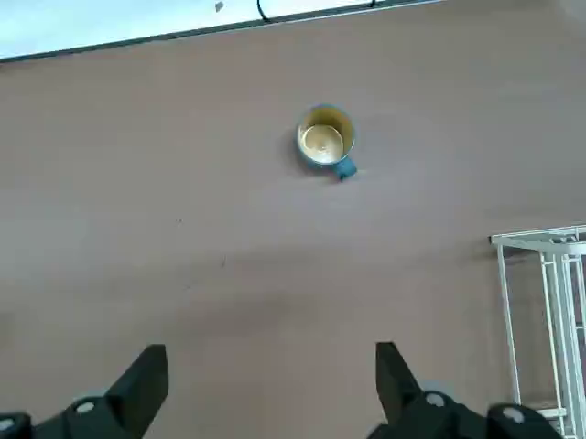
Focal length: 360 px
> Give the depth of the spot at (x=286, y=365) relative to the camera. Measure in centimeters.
Around 58.5 cm.
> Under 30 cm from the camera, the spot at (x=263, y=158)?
nope
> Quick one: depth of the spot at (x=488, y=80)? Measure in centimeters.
Roughly 56.9 cm.
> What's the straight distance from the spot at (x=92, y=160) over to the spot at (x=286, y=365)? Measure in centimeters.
Looks like 47.0 cm.
